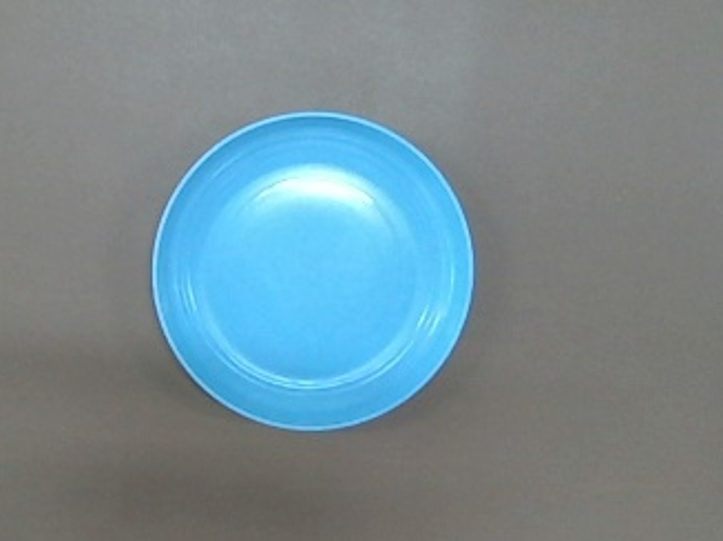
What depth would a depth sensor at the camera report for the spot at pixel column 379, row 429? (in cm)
Around 56.7cm.
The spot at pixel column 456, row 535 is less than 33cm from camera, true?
No
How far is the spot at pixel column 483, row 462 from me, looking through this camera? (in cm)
57.9cm or so.
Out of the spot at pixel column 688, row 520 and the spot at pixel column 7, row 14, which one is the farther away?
That's the spot at pixel column 688, row 520.
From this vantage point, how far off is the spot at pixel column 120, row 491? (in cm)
Depth: 54.7cm.
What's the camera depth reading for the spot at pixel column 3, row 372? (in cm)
53.0cm from the camera.
